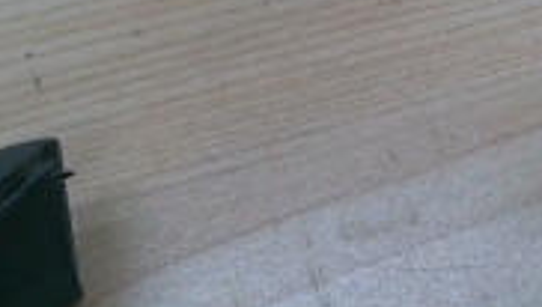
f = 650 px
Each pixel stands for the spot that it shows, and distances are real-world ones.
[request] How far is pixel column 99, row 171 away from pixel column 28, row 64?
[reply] 2.6 centimeters
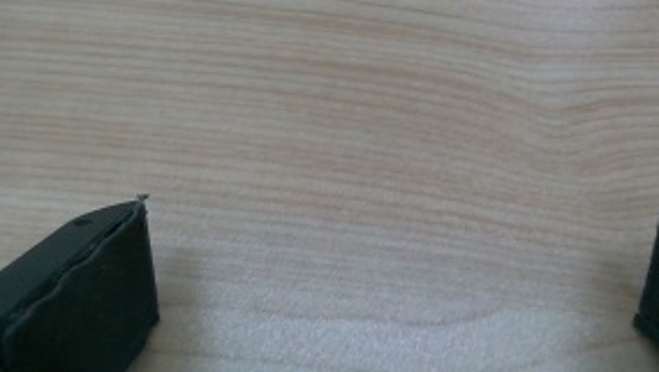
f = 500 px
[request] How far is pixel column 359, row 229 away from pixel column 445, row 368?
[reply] 3.1 centimeters
